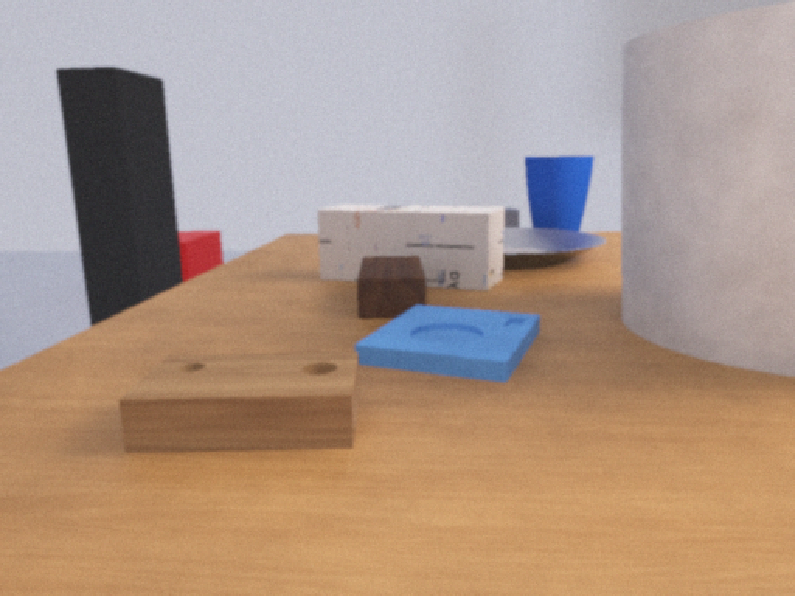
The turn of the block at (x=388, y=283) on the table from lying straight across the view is 89°.
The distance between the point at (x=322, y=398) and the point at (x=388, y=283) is 20 cm.
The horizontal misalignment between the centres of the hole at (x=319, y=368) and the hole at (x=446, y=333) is 11 cm.
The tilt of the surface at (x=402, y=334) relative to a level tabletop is 2°.
